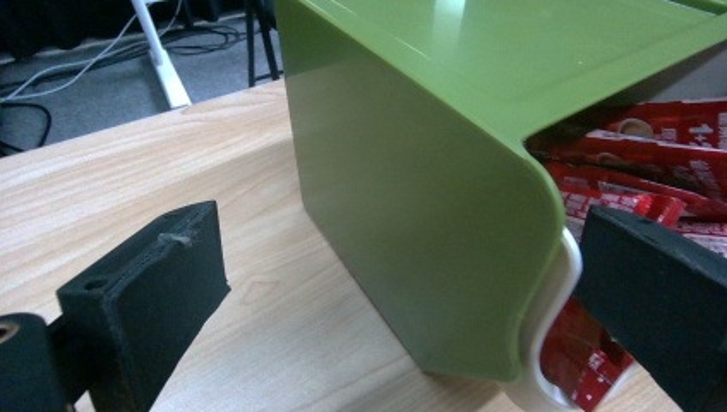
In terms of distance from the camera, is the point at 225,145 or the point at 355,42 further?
the point at 225,145

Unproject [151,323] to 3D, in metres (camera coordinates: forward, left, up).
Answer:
(0.065, 0.037, -0.021)

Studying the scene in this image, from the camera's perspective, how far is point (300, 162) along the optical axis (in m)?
0.207

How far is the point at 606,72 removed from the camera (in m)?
0.107

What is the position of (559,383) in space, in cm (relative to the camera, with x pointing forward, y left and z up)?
(11.3, -6.1, -5.5)

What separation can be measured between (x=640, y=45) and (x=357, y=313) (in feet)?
0.518

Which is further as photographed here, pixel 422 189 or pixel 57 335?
pixel 422 189

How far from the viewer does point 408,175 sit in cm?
10.6

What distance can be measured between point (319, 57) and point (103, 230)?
17.9 centimetres

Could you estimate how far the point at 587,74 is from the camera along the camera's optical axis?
0.350 feet

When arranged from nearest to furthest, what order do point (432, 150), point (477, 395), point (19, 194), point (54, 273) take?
point (432, 150), point (477, 395), point (54, 273), point (19, 194)

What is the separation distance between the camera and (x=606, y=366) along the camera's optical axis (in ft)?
0.335

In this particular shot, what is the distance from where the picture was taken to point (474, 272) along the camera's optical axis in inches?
3.76

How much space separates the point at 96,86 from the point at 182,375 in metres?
1.715

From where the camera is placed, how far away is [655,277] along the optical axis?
2.57 inches

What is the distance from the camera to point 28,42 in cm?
155.7

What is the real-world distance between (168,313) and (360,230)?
10.7 centimetres
